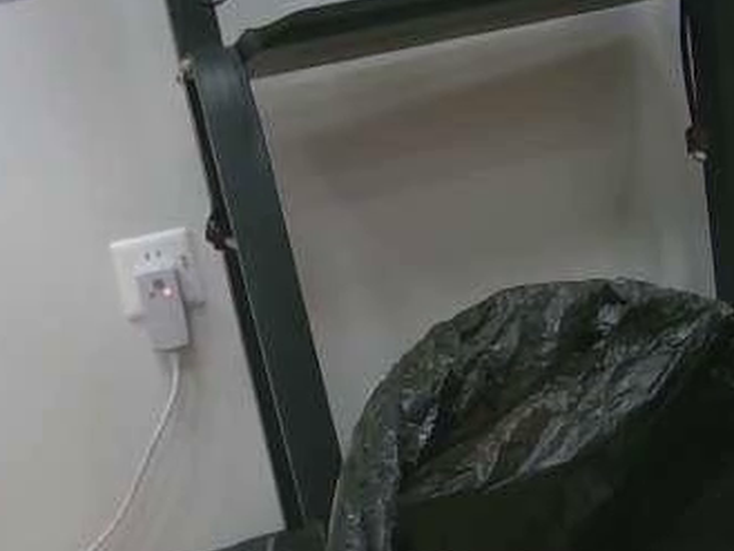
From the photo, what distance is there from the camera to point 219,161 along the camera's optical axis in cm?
68.8

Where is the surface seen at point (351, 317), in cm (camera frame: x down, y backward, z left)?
(5.0, -100.8, 2.0)

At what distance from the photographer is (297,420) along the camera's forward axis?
688 mm

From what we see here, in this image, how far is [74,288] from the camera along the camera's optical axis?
92.8 centimetres

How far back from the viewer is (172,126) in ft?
3.060

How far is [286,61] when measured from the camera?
787 millimetres

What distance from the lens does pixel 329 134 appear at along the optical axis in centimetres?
97.4

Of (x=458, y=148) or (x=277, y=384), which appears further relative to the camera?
(x=458, y=148)

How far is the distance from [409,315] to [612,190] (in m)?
0.280

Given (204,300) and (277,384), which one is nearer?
(277,384)

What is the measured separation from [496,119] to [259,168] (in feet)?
1.342

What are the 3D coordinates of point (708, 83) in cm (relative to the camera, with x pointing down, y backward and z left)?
(-19.6, -95.1, -34.9)

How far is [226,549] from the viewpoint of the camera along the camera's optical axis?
98.8 cm

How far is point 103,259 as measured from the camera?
3.057 ft

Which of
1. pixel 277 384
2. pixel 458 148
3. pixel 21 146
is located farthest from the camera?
pixel 458 148

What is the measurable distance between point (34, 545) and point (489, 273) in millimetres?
611

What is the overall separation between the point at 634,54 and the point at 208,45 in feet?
1.683
